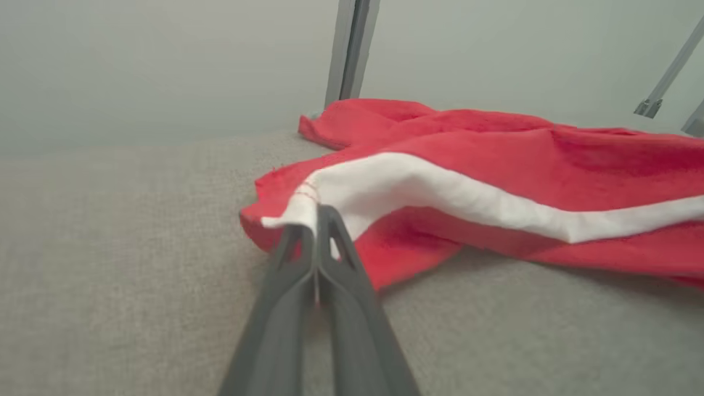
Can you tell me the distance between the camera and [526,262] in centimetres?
20.9

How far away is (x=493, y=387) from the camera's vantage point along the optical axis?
0.147m

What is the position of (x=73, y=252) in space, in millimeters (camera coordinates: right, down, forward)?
(-138, 27, 163)

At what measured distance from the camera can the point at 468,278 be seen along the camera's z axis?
0.191 meters

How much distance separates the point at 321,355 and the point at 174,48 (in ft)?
1.518

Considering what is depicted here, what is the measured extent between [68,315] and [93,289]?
0.014 metres

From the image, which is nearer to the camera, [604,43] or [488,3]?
[488,3]

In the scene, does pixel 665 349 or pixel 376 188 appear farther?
pixel 665 349

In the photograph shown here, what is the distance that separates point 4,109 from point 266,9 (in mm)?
359

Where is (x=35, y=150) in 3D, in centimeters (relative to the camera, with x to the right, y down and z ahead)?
(-43.0, -6.4, 43.8)

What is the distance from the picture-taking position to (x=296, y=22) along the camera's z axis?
0.505m

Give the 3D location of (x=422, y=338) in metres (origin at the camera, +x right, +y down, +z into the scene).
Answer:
(0.030, 0.061, 0.159)

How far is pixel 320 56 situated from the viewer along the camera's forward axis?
1.829 ft

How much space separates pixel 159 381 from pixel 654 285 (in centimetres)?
25.8

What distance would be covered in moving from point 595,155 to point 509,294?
0.329 feet

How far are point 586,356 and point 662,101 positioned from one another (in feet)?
4.137

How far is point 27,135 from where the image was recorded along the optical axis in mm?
424

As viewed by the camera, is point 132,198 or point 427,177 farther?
point 132,198

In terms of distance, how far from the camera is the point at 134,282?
155 mm

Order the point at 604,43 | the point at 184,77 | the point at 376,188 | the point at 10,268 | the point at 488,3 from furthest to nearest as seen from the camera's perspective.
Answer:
the point at 604,43, the point at 488,3, the point at 184,77, the point at 10,268, the point at 376,188

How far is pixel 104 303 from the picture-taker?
0.145m

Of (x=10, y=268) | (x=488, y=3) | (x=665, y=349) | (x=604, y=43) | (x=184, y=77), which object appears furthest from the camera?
(x=604, y=43)

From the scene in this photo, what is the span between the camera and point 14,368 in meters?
0.118
